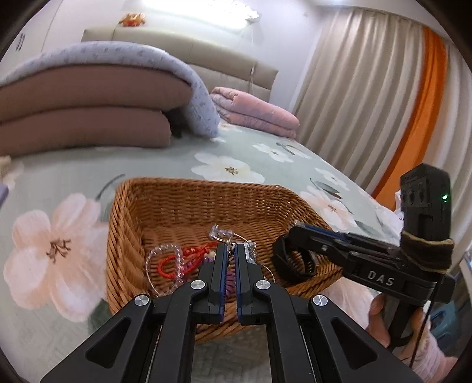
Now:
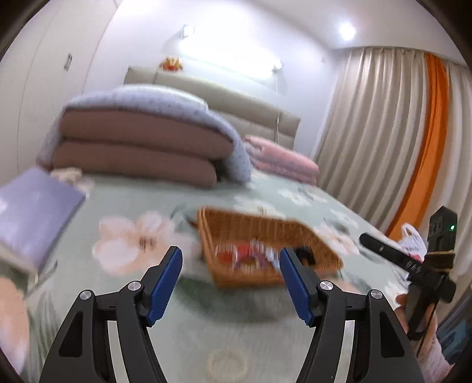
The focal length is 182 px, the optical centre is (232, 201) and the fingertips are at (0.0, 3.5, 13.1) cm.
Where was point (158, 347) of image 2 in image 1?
out of view
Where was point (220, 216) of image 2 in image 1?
[160, 187]
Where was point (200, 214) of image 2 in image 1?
[120, 191]
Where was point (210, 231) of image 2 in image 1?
[134, 217]
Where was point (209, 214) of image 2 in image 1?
[140, 186]
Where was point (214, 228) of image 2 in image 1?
[149, 209]
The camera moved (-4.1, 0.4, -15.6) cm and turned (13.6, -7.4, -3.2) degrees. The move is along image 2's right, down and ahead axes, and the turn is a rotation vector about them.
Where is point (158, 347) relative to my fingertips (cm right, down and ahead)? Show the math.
In image 1: out of view, so can't triangulate
Depth ≈ 14.7 cm
Right of the camera ≈ -8.6 cm
Down from the camera ≈ 17.0 cm
From the fingertips = (right, down, depth) - fingertips = (-8.6, 17.0, 14.7) - (0.0, 3.5, 13.1) = (-8.6, 13.5, 1.6) cm
Would the fingertips close on that exact spot? no
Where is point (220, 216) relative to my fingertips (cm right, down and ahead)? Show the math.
In image 1: (160, 187)
Lens distortion: too large to triangulate
Depth ≈ 38.5 cm
Right of the camera = (x - centre x) * depth / focal length = (220 - 232) * 38.5 / 182 = -2.5 cm
Down from the camera = (y - centre y) * depth / focal length = (216 - 201) * 38.5 / 182 = 3.2 cm
From the fingertips = (right, down, depth) - fingertips = (-2.5, 3.2, 38.5) - (0.0, 3.5, 13.1) = (-2.5, -0.3, 25.4) cm
Would the fingertips close on that exact spot? no
